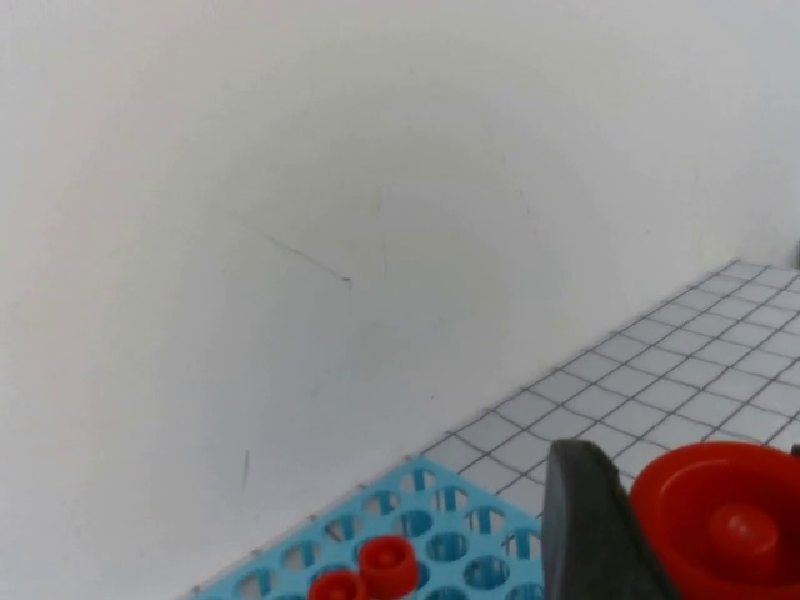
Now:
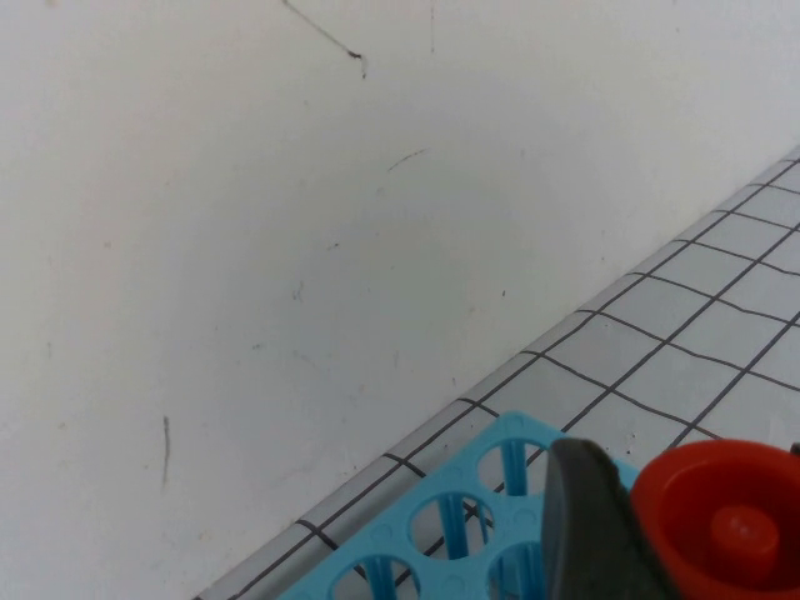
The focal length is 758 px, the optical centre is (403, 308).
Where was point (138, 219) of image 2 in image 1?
[243, 361]
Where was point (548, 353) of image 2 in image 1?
[458, 433]
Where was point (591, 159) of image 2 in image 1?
[483, 323]
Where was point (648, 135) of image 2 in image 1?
[521, 308]
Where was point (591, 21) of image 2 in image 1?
[477, 253]
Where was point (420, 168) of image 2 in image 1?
[378, 332]
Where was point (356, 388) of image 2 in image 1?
[341, 446]
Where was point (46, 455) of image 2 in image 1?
[194, 467]
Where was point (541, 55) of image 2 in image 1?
[446, 273]
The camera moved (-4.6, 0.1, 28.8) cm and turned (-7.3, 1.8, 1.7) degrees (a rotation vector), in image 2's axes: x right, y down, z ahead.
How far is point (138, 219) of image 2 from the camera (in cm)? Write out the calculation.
Same point in image 1: (243, 361)
Lens distortion: small
With the camera's turn undone = (243, 361) rotated by (7.3, -1.8, -1.7) degrees = (218, 269)
Shift in x = 218 - 138 = 80 px
Pixels from centre = 218 - 403 = -185 px
Depth = (focal length * move right - pixels from centre * move ahead) / shift = (758 * (-4.6) - (-185) * 28.8) / 80 = (-3486.8 - (-5328)) / 80 = 1841.2 / 80 = 23.0 cm
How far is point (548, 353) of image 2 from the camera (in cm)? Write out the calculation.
Same point in image 1: (458, 433)
Lens distortion: small
With the camera's turn undone = (458, 433) rotated by (7.3, -1.8, -1.7) degrees = (436, 334)
Shift in x = 436 - 548 = -112 px
Pixels from centre = 436 - 403 = 33 px
Depth = (focal length * move right - pixels from centre * move ahead) / shift = (758 * (-4.6) - 33 * 28.8) / (-112) = (-3486.8 - 950.4) / (-112) = -4437.2 / (-112) = 39.6 cm
